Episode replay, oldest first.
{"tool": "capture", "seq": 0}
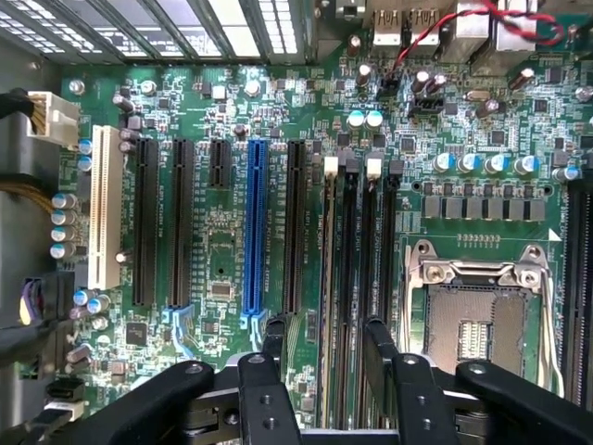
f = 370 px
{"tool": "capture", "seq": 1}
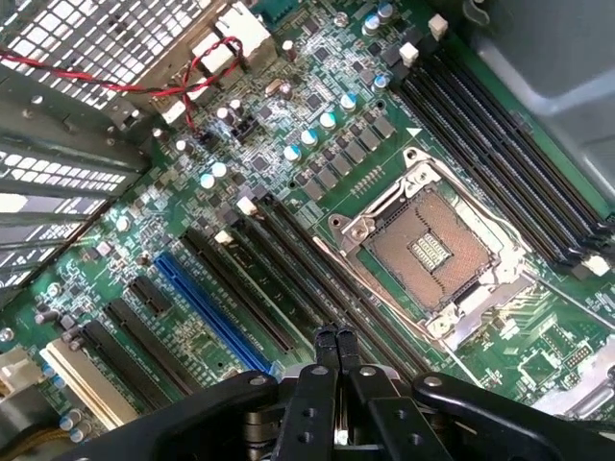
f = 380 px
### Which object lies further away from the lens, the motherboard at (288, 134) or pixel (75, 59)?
The motherboard at (288, 134).

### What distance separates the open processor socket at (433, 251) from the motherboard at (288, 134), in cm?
Roughly 10.5 cm.

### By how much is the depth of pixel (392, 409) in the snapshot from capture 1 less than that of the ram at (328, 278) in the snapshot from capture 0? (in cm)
10.7 cm.

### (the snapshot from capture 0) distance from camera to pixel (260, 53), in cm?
Roughly 18.5 cm.

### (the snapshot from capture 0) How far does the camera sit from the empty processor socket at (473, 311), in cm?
Roughly 18.8 cm.

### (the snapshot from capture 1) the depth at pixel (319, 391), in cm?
Roughly 9.7 cm.

